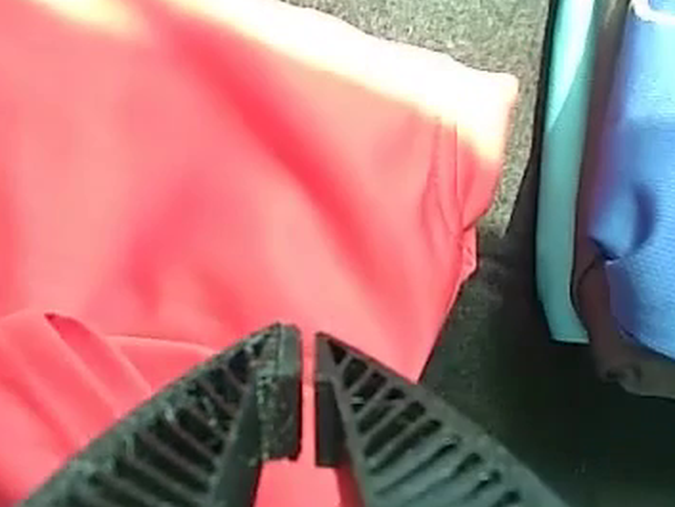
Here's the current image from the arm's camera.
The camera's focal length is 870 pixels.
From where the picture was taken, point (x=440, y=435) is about 10.7 centimetres away.
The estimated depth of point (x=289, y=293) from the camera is 22.2 centimetres.
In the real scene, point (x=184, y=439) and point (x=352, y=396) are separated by 2.4 centimetres, point to point.
